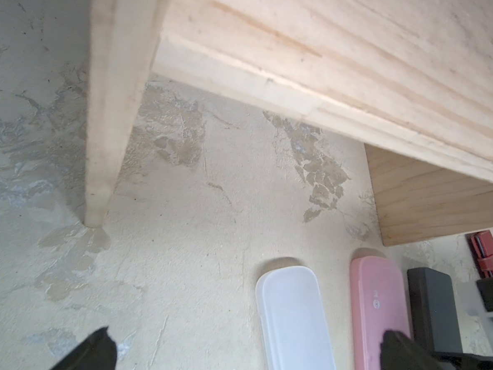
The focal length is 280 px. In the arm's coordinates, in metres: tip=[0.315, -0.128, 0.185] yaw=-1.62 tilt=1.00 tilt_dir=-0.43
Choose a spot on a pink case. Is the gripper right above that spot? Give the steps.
Pink case: at (381, 312)
Where the gripper would land: (147, 331)
Offset right in the image: about 0.280 m
Offset up in the image: about 0.016 m
Image right, in the arm's axes = (cos(yaw), sin(yaw)) = (cos(-1.62), sin(-1.62)) = (-0.049, -0.999)
Image up, in the arm's axes = (-sin(yaw), cos(yaw)) = (0.999, -0.049)
Move = offset right * image right + offset up * image up = 0.280 * (-0.049, -0.999) + 0.016 * (0.999, -0.049) = (0.002, -0.281) m
Goal = tip + move = (0.315, -0.128) + (0.002, -0.281) = (0.317, -0.409) m
Length of the move = sqrt(0.002^2 + (-0.281)^2) = 0.281 m
Lined up (within 0.02 m)? 0.281 >= 0.02, so no
